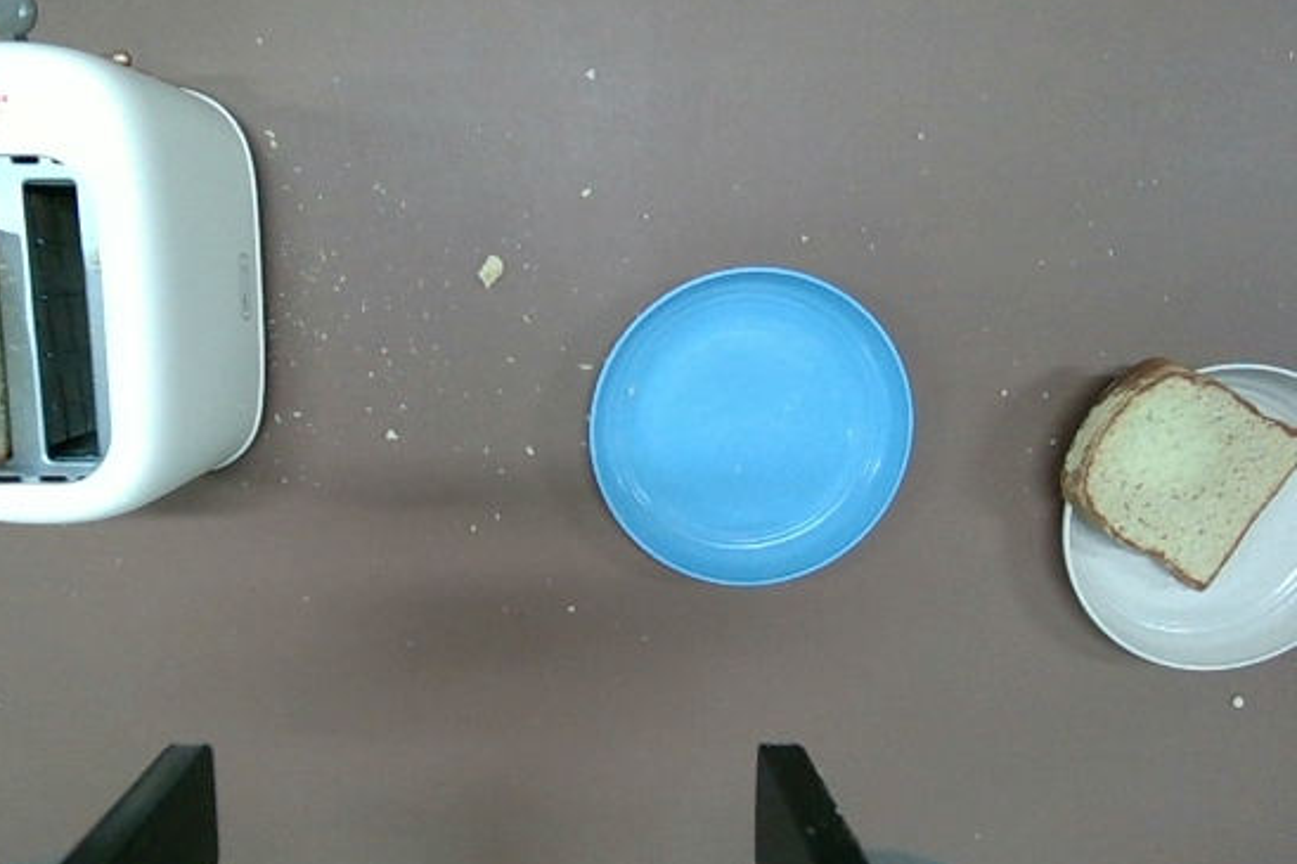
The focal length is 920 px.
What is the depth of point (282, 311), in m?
0.574
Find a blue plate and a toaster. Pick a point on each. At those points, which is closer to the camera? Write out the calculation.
Blue plate: at (753, 401), depth ≈ 57.6 cm
Toaster: at (110, 176), depth ≈ 40.7 cm
Depths: 40.7 < 57.6
Closer to the camera: toaster
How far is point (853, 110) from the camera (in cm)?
55.2
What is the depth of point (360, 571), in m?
0.602
